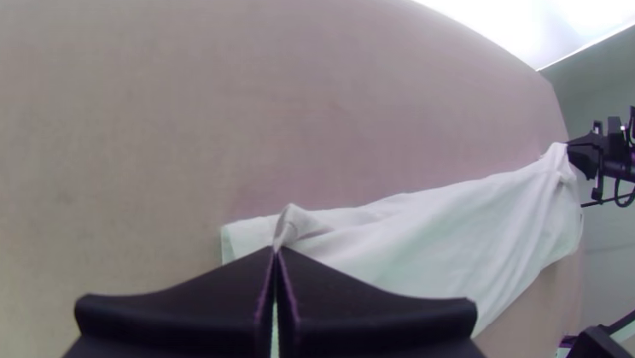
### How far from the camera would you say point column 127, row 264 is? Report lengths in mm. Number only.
120

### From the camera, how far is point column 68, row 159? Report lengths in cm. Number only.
11.2

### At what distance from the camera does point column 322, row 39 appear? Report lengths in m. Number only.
0.206

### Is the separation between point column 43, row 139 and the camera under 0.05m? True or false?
false

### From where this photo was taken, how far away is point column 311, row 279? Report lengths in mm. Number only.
69

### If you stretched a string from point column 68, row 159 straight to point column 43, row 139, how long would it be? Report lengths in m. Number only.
0.021

